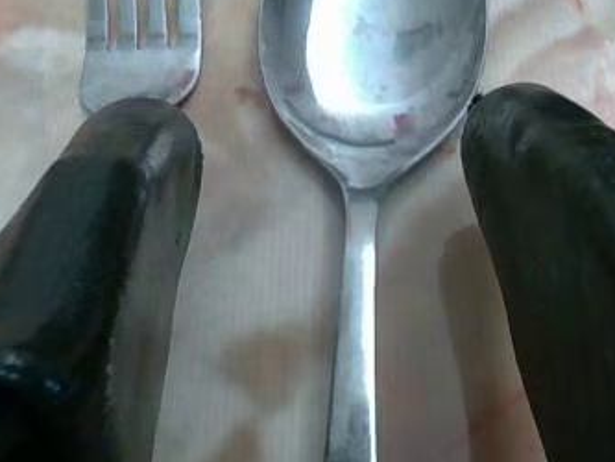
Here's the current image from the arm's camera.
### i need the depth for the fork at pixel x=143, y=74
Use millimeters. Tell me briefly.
129 mm or so.

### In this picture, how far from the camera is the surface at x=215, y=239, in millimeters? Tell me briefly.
Approximately 115 mm.

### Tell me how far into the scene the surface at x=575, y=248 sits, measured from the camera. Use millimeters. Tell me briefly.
70 mm, roughly.

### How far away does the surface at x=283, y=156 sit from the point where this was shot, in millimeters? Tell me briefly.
Maybe 120 mm.

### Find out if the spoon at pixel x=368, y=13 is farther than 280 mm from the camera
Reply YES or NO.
NO

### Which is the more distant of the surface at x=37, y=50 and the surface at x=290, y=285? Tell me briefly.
The surface at x=37, y=50, I'd say.

